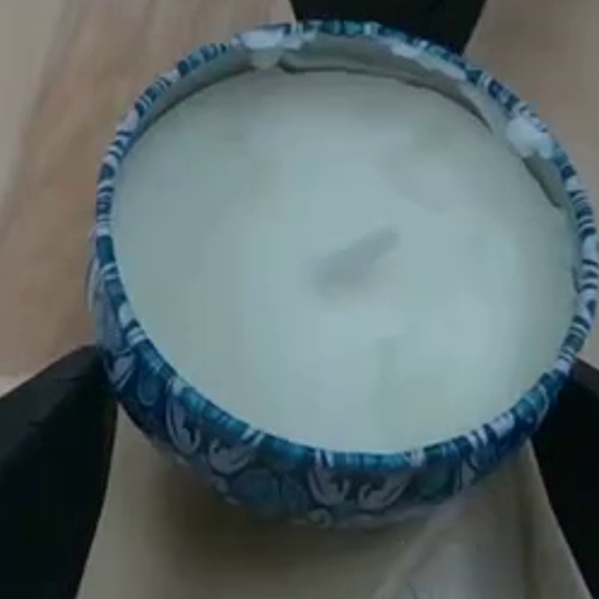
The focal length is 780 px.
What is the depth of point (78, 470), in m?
0.09
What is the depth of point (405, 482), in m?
0.08
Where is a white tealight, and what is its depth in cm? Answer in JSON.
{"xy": [342, 232], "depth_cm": 9.2}
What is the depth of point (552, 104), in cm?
15.1
